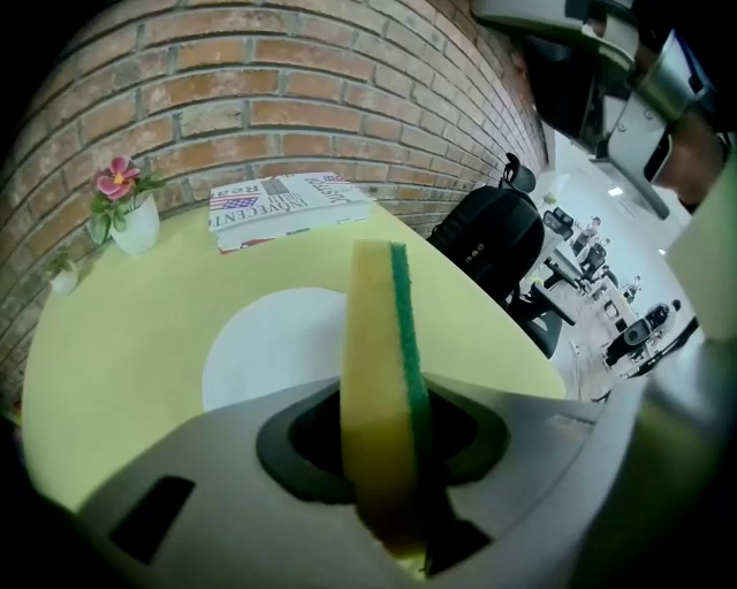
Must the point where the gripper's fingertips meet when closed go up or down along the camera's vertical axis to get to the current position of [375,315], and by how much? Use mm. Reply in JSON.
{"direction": "up", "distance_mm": 41}

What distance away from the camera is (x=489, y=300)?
223 mm

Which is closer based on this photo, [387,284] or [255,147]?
[387,284]

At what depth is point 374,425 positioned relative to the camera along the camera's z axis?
0.211 feet

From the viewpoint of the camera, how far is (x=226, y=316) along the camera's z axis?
0.431 feet

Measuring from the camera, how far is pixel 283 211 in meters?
0.195

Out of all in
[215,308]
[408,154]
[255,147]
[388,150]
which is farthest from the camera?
[408,154]

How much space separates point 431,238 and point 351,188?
1.078 ft

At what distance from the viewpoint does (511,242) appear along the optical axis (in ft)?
1.254

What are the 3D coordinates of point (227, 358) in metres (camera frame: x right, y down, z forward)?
(-0.109, 0.049, 0.103)

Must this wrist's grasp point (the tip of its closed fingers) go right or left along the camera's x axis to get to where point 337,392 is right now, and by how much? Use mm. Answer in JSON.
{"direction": "left", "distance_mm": 26}

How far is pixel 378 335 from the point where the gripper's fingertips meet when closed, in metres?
0.040

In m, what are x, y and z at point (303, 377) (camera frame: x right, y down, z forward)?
(-0.052, 0.064, 0.116)

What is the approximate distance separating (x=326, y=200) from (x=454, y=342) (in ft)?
0.829

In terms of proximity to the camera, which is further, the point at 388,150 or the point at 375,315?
the point at 388,150

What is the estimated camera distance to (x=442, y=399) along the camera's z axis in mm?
69

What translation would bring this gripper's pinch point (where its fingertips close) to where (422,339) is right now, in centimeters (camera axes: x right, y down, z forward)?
(4.0, -0.7, 5.3)

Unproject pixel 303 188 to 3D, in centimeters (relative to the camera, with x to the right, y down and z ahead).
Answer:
(-11.8, -17.7, 25.7)

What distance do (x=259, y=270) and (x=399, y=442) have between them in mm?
198

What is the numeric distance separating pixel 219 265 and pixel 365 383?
0.211m

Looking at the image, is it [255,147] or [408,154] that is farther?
[408,154]

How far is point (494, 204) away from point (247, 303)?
0.614 metres

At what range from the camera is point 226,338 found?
0.110 m

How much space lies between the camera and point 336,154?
326mm

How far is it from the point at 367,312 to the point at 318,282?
0.349 ft

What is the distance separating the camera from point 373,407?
0.068 meters

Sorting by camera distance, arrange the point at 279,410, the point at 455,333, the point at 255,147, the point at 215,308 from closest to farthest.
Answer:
the point at 279,410
the point at 215,308
the point at 455,333
the point at 255,147
